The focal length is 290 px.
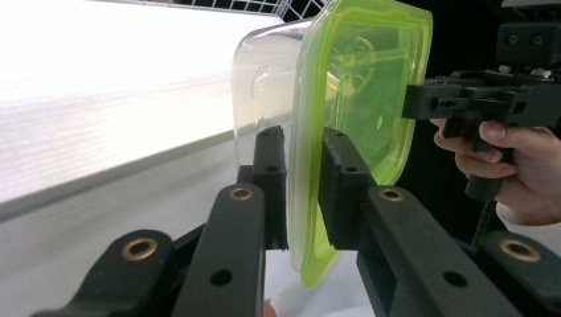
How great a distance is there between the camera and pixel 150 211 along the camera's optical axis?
1.081 feet

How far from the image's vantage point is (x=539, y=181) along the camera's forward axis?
0.23 m

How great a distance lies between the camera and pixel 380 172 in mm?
223

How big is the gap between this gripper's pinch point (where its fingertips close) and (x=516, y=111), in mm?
167

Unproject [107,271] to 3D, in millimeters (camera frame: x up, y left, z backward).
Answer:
(-21, 32, -53)

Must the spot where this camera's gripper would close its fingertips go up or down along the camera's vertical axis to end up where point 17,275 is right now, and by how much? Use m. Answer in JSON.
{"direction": "down", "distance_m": 0.093}

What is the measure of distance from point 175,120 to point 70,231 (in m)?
0.20

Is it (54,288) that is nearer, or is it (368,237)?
(368,237)

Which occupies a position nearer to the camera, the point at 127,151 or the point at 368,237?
the point at 368,237

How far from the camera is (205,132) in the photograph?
1.470 feet

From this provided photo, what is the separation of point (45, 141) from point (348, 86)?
0.34 metres

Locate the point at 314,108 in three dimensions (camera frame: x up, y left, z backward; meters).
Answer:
(0.017, -0.012, -0.098)

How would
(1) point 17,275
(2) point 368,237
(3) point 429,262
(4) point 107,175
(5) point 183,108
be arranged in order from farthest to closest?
(5) point 183,108
(4) point 107,175
(1) point 17,275
(2) point 368,237
(3) point 429,262

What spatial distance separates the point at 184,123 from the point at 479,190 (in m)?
0.38

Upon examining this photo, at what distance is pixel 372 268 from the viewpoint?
77 millimetres

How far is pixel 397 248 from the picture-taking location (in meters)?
0.06

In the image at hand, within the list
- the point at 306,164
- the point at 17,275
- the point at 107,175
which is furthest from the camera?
the point at 107,175

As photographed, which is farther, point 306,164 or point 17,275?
point 17,275

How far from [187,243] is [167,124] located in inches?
15.12

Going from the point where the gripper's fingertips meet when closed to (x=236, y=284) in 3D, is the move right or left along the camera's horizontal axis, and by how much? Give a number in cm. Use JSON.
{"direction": "left", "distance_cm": 1.8}

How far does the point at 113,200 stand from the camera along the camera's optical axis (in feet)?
1.04

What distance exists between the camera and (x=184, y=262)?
68mm

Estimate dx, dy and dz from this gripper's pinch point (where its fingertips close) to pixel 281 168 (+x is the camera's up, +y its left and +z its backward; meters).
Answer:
(0.004, 0.010, 0.027)

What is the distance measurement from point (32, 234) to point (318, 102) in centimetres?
30.8

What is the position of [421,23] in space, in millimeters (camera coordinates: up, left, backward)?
(88, -92, -184)

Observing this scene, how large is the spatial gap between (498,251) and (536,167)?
0.755 feet

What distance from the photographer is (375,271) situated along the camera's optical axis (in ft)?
0.25
